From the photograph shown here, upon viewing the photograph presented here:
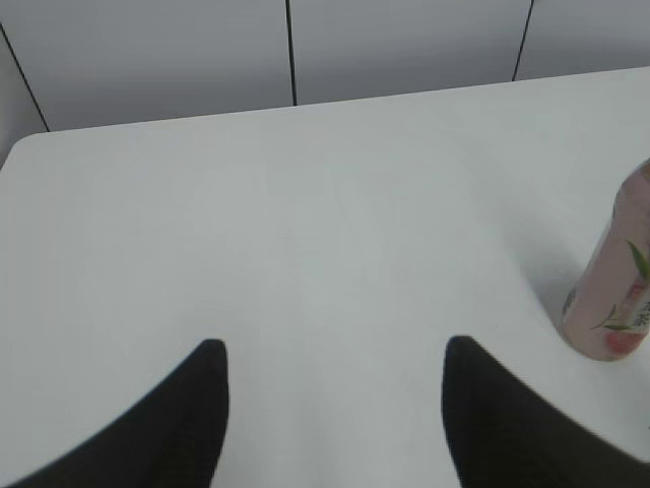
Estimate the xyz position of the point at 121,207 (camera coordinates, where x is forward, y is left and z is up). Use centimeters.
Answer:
(56.8, 23.0, 2.2)

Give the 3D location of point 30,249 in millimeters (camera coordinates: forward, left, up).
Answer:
(524, 306, -23)

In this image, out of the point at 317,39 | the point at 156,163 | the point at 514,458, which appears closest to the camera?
the point at 514,458

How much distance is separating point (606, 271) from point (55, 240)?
0.519 m

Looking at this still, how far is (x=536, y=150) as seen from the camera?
2.057 ft

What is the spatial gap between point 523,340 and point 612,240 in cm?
11.4

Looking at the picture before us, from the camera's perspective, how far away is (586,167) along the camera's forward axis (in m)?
0.600

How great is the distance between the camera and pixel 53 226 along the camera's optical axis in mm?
550

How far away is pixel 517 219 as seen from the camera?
0.536m

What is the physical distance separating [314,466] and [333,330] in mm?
114

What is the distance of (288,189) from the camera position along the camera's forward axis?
0.582 m

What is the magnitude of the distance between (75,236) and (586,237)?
1.747 feet

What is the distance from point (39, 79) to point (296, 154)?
40.3 centimetres

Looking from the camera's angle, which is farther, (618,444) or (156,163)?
(156,163)

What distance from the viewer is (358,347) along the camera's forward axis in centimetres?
42.4

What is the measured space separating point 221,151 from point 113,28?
0.240 meters

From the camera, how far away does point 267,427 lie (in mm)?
376

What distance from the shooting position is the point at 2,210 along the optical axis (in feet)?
1.881

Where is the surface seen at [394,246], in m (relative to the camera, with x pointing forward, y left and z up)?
(0.510, -0.071, -0.020)

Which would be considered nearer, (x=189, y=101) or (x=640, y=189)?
(x=640, y=189)

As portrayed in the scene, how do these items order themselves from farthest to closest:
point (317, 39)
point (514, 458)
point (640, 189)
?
point (317, 39), point (640, 189), point (514, 458)

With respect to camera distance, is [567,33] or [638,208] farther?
[567,33]

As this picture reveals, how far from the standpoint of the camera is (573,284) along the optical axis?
0.468 m
